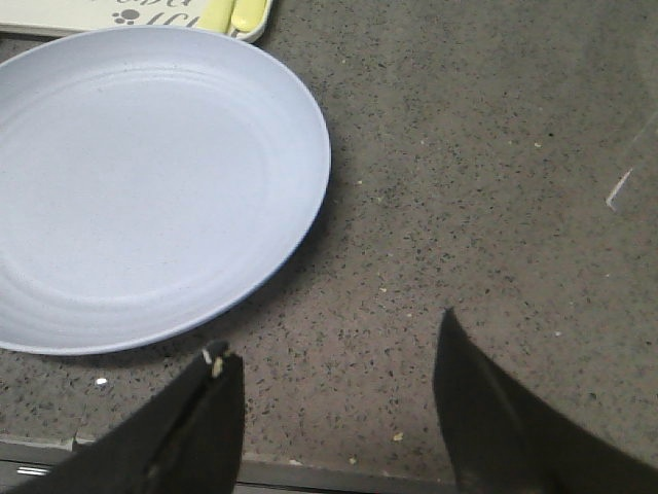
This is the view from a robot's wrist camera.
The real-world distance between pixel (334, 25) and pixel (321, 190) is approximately nineteen centimetres.
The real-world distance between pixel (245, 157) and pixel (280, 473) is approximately eighteen centimetres.
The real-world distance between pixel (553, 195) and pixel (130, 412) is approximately twenty-six centimetres.
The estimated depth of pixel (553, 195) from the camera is thirty centimetres.
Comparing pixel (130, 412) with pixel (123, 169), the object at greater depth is pixel (123, 169).
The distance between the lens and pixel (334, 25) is thirty-nine centimetres.
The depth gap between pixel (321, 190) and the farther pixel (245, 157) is four centimetres.
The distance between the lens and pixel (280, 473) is twenty-two centimetres.
